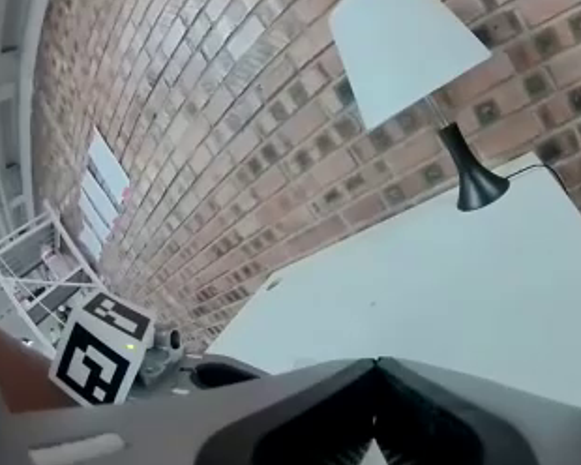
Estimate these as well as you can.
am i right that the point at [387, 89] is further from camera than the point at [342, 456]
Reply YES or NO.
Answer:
YES
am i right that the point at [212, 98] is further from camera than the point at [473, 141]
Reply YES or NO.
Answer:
YES
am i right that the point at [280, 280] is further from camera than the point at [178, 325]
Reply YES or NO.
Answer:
NO
